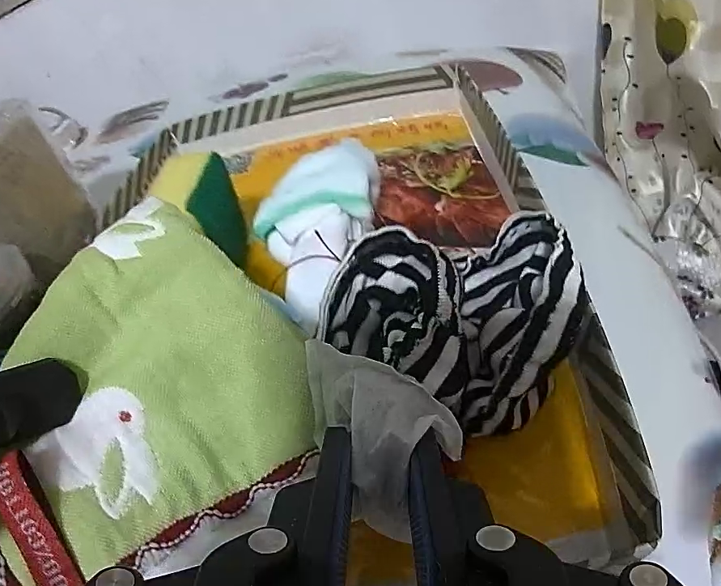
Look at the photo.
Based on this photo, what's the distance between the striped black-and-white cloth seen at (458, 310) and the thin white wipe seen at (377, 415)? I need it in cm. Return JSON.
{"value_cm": 4.4}
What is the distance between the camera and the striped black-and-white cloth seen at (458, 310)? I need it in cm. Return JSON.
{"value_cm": 14.3}
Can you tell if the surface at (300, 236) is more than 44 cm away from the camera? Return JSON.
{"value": false}
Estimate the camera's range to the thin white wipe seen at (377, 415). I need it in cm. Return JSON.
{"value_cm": 11.5}
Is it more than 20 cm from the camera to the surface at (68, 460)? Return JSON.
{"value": false}
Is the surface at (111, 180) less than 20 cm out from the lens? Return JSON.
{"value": false}
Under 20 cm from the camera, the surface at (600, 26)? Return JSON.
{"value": false}
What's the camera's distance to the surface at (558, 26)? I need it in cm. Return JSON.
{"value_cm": 48.8}
